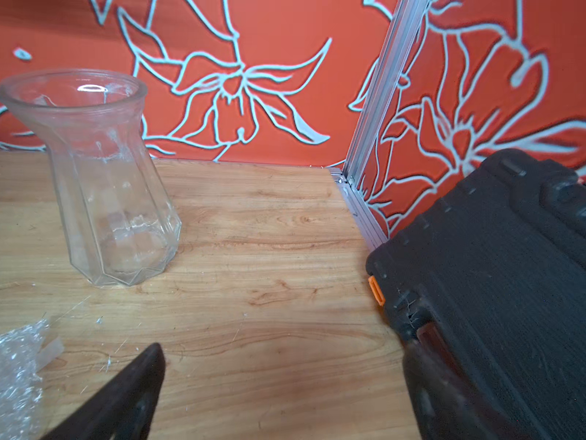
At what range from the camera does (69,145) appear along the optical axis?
0.568 ft

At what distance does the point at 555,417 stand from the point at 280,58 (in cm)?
49.2

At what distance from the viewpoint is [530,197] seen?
0.211 meters

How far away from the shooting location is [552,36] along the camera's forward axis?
23.9 centimetres

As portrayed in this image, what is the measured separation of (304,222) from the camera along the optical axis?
39.9 centimetres

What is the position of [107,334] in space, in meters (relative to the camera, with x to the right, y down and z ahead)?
(-0.176, 0.101, 0.229)

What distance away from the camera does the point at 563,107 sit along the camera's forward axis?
23.3 cm

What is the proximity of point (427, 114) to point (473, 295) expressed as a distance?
0.915 feet

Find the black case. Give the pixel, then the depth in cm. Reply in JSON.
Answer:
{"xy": [530, 304], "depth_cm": 18.7}

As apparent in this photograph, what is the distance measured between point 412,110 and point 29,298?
1.818ft

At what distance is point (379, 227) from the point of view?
0.500m

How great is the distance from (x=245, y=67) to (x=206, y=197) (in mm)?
221

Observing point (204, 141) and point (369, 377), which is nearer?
point (369, 377)

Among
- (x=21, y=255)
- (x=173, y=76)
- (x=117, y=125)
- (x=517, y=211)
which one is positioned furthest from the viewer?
(x=173, y=76)

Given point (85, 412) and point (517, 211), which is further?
point (517, 211)

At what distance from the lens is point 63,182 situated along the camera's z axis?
191 millimetres

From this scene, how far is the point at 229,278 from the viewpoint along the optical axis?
0.298m

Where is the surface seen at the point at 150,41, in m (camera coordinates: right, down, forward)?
(-0.224, -0.259, 0.372)
